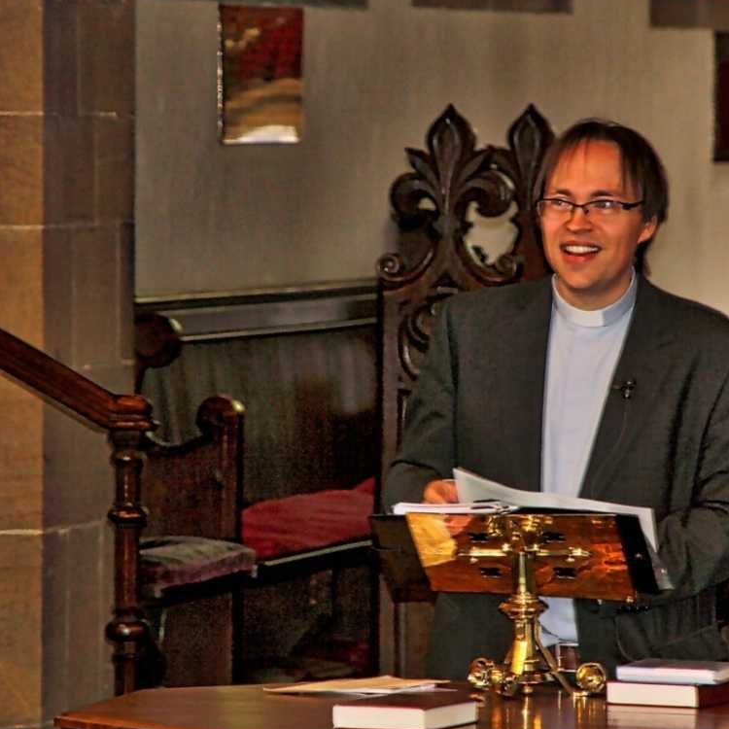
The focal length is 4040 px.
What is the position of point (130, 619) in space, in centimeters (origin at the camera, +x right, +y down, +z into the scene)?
(-56, 61, 970)

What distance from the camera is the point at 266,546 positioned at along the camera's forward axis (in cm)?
1373

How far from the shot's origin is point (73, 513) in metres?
10.8

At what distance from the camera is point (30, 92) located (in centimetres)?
1055

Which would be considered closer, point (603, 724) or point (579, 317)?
point (603, 724)

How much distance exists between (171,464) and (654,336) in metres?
5.04

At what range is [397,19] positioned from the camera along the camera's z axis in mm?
15667

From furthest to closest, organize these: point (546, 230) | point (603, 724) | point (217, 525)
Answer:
point (217, 525)
point (546, 230)
point (603, 724)

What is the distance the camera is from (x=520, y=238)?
1058 centimetres

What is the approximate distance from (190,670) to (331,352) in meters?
3.68

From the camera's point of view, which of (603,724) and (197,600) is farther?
(197,600)

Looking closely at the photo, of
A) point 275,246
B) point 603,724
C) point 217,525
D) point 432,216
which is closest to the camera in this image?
point 603,724

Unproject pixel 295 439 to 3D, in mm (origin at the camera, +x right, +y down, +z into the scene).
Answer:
(-255, 276, 14811)

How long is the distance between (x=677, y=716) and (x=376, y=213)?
9500 millimetres

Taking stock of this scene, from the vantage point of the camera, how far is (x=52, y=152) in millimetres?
10622

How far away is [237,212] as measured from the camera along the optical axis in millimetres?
14741

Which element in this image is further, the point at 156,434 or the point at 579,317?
the point at 156,434

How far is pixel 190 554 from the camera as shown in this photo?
11323mm

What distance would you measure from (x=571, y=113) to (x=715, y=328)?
30.4 feet

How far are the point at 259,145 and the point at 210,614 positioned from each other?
3.45 m

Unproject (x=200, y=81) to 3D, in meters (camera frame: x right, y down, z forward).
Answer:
(-0.59, -1.02, 14.49)

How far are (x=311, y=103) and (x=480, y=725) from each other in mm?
9337

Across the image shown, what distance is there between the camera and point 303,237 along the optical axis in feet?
49.7
